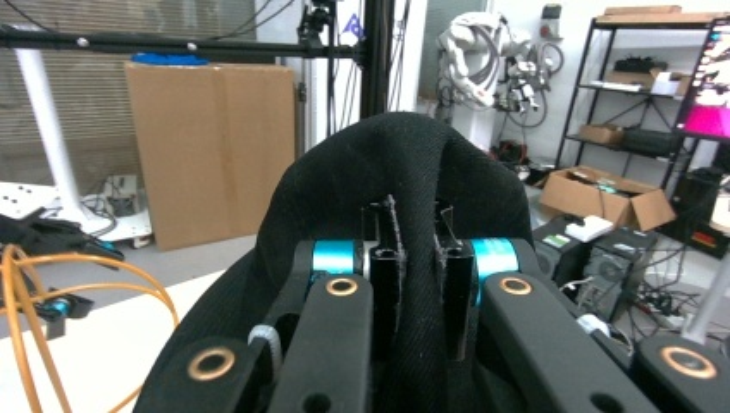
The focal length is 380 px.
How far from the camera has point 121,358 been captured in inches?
18.61

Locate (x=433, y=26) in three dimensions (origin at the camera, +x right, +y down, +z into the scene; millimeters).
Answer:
(542, -1431, 2972)

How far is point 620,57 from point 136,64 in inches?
120.84

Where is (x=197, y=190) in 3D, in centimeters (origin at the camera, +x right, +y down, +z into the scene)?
(-84.4, -8.0, 187.9)

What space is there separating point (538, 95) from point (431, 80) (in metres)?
0.900

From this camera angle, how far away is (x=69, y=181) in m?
1.743

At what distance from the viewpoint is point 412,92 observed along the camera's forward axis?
2.433 m

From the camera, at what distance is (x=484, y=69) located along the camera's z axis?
2819mm

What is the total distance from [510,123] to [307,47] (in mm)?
2612

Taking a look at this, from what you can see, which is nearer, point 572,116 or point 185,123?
point 185,123

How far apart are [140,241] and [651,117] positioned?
3329mm

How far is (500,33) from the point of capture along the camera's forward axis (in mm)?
2798

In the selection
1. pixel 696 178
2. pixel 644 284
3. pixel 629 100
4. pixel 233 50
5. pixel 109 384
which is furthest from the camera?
pixel 629 100

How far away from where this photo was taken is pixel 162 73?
1619mm

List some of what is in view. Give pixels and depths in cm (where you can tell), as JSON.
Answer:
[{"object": "cardboard box", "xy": [207, 147], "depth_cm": 182.7}, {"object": "black hat", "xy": [396, 188]}]

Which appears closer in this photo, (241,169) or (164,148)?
(164,148)

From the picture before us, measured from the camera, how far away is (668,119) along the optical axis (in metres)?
2.506

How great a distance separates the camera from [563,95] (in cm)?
296.9
